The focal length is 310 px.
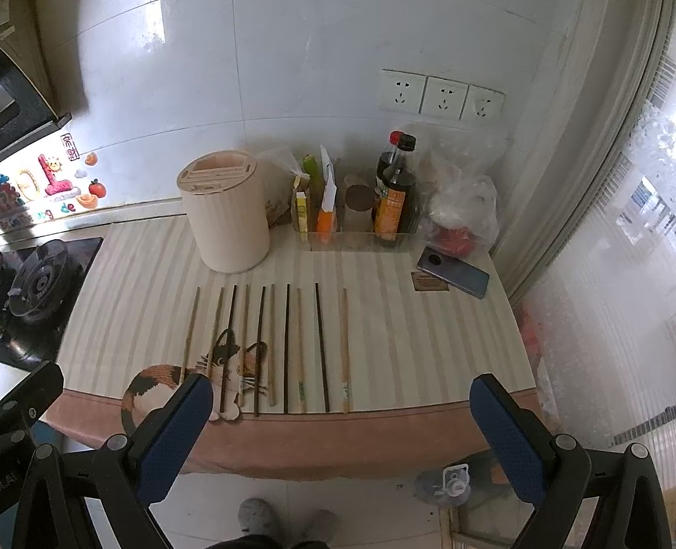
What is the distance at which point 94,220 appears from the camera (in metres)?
0.680

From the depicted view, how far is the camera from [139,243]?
65.0cm

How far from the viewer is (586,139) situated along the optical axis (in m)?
0.416

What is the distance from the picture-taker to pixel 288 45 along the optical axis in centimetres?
42.8

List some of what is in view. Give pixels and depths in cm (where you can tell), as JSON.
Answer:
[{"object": "phone", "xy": [453, 279], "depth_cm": 62.1}, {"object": "bench", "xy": [394, 443], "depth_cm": 42.2}, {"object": "clear tray", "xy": [359, 241]}, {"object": "plastic bag", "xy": [463, 199], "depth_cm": 55.5}]

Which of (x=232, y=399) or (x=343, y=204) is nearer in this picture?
(x=232, y=399)

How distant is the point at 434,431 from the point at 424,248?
1.288ft

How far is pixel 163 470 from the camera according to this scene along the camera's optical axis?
0.221 feet

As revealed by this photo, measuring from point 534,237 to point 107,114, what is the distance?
40.02 inches

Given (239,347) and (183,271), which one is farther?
(183,271)

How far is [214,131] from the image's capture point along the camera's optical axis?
1.830ft

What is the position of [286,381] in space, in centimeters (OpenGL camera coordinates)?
(-8.5, -17.3, -47.5)

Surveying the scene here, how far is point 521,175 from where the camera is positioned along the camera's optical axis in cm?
57.4

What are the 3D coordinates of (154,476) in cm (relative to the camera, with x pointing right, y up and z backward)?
(-5.3, -5.7, -6.2)

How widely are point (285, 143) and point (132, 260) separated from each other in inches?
17.77

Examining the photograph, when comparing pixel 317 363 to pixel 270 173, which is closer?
pixel 317 363

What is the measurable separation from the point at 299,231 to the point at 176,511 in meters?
1.193

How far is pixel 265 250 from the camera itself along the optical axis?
621 millimetres
